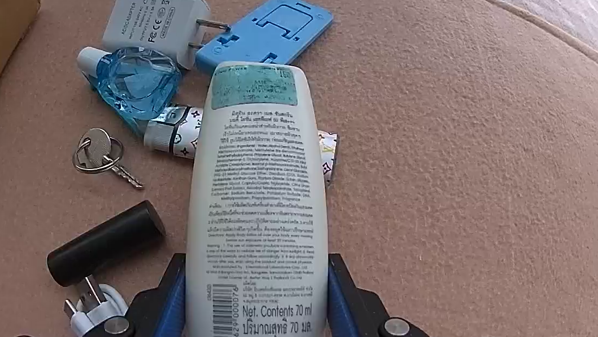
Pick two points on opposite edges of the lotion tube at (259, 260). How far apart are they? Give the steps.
Actual size ≈ 4.5 cm
Opposite edges: (185, 260), (328, 260)
Apparent size = 328 − 185 = 143 px
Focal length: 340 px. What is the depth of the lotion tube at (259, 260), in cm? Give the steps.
Distance = focal length × actual size ÷ apparent size = 340 × 4.5 ÷ 143 = 10.7 cm
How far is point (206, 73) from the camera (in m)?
0.15
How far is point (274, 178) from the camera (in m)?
0.10
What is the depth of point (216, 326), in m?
0.09
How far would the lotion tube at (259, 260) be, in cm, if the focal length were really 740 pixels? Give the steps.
Distance = focal length × actual size ÷ apparent size = 740 × 4.5 ÷ 143 = 23.3 cm
